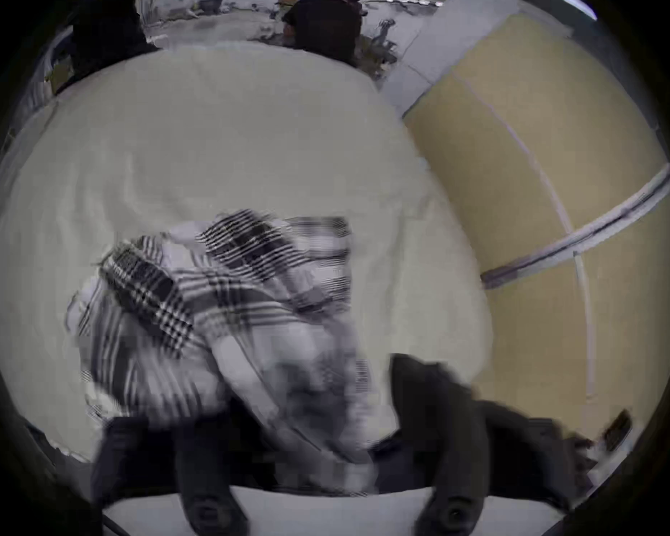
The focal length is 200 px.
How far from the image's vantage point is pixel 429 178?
460 millimetres

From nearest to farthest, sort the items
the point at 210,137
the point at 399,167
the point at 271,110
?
the point at 210,137 → the point at 271,110 → the point at 399,167

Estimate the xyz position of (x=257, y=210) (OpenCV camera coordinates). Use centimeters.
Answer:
(-8.9, -6.6, 21.9)

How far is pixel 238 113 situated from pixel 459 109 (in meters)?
0.937

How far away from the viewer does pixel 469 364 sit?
0.950ft

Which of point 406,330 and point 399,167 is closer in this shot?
point 406,330

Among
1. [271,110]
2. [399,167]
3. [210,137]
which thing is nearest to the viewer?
[210,137]

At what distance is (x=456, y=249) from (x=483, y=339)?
19.9cm

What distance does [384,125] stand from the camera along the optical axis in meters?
0.466

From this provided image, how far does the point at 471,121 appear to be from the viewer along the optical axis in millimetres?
599

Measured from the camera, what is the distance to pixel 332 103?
39.3 centimetres

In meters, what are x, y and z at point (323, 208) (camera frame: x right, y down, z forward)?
(-0.015, -0.078, 0.260)

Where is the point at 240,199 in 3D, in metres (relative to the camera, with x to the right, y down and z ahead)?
(-0.110, -0.081, 0.215)

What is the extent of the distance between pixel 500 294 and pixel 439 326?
1.830ft

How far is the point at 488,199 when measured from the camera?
613 mm

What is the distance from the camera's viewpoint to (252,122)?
0.265 m

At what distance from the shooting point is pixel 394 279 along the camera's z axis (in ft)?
0.863

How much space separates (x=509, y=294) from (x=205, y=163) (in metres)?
0.911

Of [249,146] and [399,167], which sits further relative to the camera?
[399,167]

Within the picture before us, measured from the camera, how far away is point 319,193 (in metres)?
0.268

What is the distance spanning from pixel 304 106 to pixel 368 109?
23.7cm

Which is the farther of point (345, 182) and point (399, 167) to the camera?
point (399, 167)

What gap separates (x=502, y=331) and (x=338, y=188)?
2.561ft
